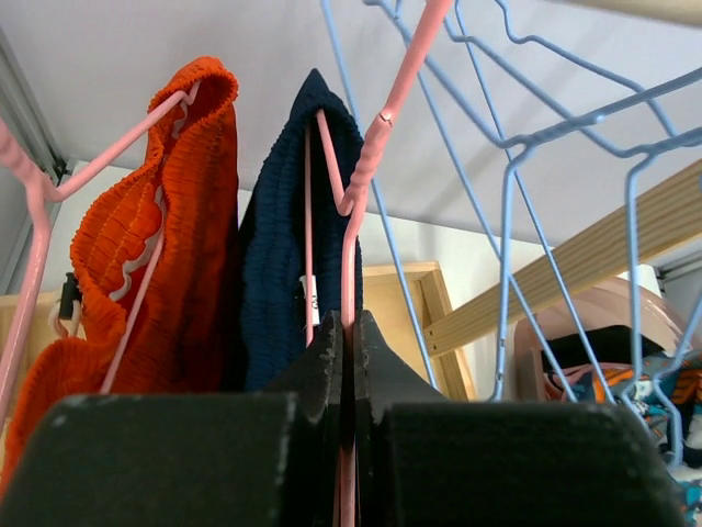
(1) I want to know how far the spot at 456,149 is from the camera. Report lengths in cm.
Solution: Maybe 59.7 cm.
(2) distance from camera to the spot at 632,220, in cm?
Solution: Maybe 33.5 cm.
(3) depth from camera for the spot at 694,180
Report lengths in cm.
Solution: The camera is 29.1 cm from the spot at 694,180.
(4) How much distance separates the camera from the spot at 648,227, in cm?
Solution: It's about 32.5 cm away.
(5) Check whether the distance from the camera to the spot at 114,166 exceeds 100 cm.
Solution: Nope.
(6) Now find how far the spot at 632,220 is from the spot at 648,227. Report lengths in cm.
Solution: Around 1.4 cm.
